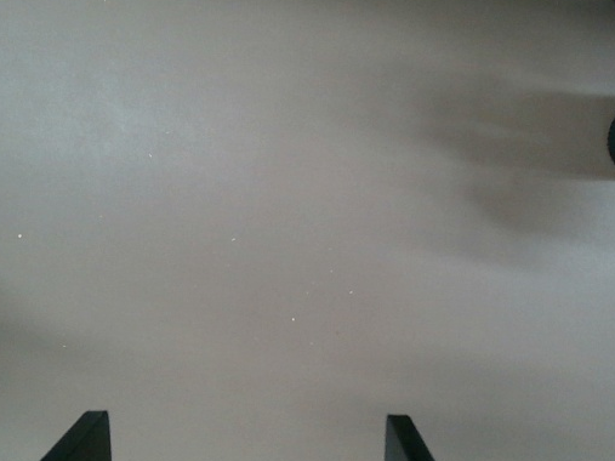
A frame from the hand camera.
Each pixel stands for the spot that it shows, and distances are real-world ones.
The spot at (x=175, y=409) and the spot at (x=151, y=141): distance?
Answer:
33.4 cm
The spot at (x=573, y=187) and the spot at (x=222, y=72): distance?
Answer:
43.7 cm
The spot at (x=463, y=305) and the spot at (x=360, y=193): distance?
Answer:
18.4 cm
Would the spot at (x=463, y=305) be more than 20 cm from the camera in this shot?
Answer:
Yep
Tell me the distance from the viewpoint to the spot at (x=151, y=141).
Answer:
56.2 cm
